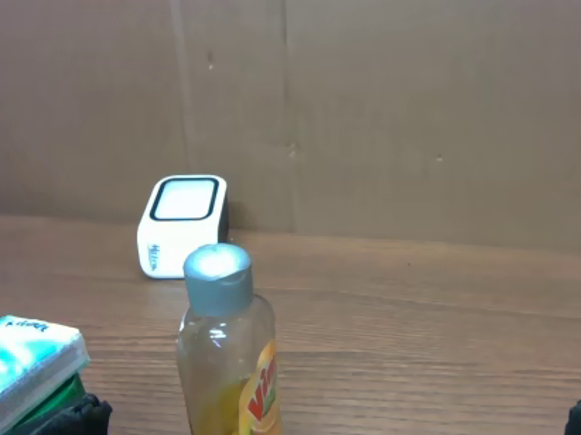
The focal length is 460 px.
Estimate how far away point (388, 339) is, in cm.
42.4
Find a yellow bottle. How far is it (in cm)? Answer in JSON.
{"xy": [228, 332], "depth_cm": 21.5}
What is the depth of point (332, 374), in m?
0.379
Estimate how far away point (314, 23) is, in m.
0.539
